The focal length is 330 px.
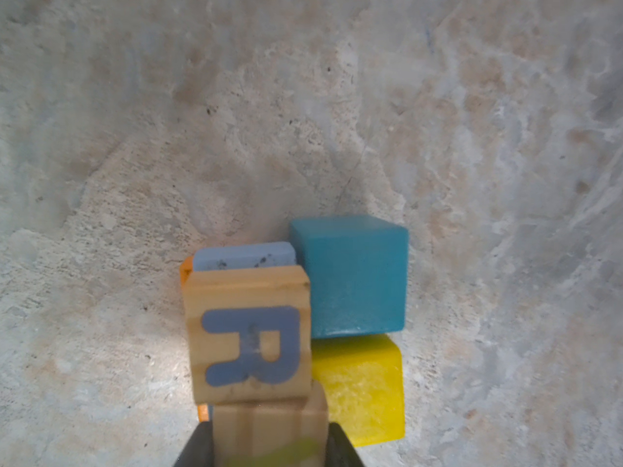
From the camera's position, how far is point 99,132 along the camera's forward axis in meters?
0.101

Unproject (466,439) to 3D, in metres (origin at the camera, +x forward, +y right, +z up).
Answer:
(0.151, 0.066, -0.084)

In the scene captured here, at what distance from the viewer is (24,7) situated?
9.1 centimetres

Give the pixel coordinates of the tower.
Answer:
(317, 323)

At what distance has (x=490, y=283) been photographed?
14.0 cm

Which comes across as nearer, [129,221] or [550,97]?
[129,221]

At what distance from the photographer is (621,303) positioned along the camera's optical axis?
153 mm

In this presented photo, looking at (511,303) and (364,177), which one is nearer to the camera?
(364,177)

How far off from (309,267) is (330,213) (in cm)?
3.5

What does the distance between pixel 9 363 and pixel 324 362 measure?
0.116m

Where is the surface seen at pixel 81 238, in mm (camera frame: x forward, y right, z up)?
(104, -81, -2)

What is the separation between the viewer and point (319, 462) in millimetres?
83

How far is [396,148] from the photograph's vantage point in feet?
0.404

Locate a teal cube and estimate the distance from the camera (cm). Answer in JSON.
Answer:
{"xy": [350, 276], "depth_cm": 9.4}

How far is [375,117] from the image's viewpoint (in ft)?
0.393

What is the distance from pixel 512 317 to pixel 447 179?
0.200ft

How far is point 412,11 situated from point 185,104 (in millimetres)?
80

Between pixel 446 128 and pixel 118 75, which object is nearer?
pixel 118 75

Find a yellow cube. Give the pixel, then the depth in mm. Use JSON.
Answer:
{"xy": [361, 389], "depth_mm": 100}

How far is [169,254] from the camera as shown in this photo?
11.2cm
